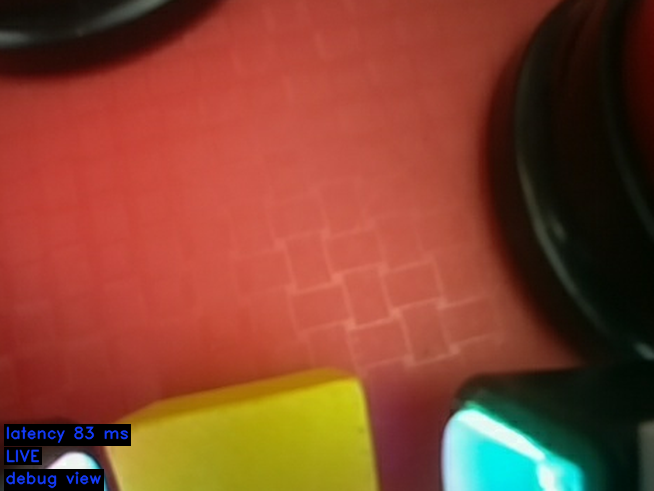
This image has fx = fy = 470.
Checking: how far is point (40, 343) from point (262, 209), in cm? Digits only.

4.5

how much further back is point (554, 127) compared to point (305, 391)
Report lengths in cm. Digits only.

2.5

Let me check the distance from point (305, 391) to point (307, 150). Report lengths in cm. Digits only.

4.8

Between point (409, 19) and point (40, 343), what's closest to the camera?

point (40, 343)

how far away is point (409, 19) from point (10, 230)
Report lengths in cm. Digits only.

8.5

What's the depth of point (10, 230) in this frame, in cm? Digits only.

7.7

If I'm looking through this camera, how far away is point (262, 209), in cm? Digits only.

8.2

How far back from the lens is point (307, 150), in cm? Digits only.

8.5

